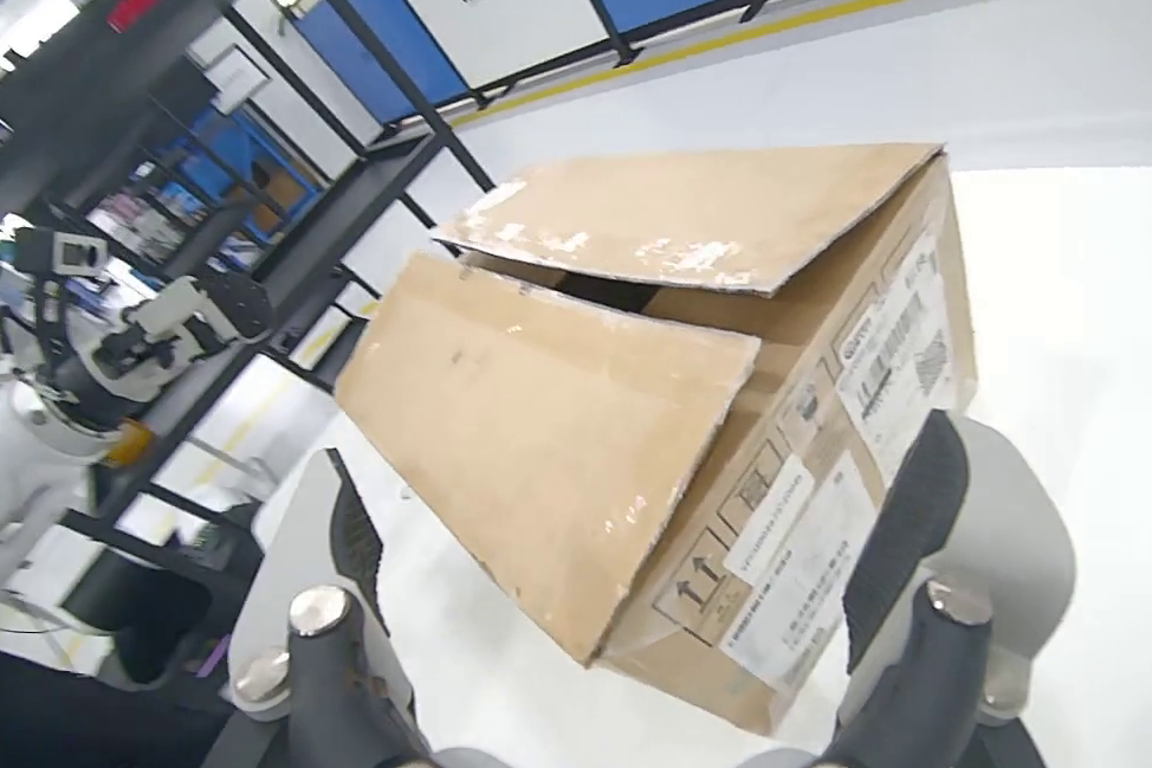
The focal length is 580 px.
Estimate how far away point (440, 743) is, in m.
0.378
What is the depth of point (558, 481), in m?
0.223
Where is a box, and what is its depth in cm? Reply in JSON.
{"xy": [670, 381], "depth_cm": 21.1}
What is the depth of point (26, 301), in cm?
40.8
